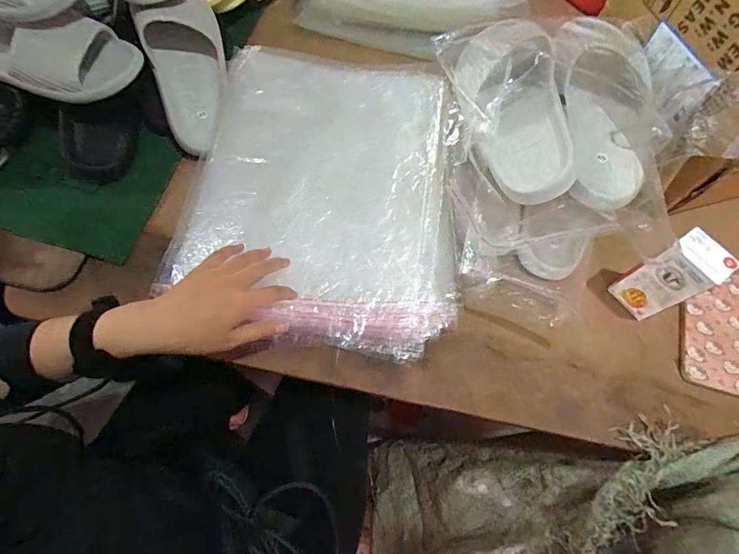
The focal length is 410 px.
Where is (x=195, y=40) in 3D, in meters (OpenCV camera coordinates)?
(-0.240, -0.325, 0.566)

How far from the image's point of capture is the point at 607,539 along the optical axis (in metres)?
0.494

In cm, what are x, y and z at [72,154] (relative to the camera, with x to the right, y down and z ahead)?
(-41.1, -17.0, 56.9)

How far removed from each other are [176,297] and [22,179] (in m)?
0.372

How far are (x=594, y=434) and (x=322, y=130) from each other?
512 mm

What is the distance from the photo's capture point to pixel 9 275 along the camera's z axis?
52.6 centimetres

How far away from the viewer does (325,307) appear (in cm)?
47.4

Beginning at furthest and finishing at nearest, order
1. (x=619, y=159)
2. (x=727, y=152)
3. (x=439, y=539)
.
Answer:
(x=439, y=539)
(x=619, y=159)
(x=727, y=152)

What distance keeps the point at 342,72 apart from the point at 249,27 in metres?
0.249

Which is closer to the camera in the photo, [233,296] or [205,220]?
[233,296]

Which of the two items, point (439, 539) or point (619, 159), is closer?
point (619, 159)

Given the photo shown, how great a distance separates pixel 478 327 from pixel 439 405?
4.28 inches

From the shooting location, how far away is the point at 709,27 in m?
0.440

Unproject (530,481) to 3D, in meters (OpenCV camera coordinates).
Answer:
(0.226, 0.286, 0.576)

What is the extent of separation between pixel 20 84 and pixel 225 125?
0.258 m

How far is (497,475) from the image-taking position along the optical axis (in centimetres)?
61.3

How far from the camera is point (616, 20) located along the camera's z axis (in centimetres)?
52.9

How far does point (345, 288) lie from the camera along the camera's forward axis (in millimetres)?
481

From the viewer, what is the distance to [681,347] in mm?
496

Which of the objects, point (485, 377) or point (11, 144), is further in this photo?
point (11, 144)

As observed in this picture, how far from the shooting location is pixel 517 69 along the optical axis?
1.493 ft

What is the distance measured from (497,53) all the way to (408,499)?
70.5 centimetres

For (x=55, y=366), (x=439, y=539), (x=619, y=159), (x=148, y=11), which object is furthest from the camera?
(x=439, y=539)
